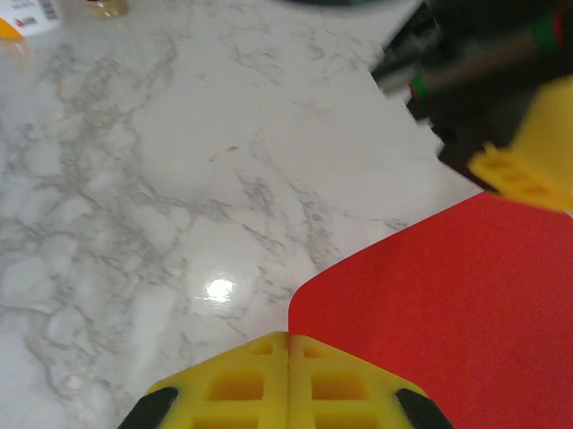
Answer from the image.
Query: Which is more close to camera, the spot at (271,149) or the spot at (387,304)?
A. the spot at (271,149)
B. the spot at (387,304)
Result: B
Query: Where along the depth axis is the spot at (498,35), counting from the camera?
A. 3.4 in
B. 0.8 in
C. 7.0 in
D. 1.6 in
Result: A
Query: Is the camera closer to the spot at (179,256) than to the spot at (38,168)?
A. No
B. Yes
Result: B
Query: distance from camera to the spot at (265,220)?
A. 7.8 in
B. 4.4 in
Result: A
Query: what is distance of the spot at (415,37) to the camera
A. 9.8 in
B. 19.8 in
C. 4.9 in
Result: C
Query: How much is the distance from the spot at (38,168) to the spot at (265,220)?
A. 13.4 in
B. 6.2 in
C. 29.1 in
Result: B
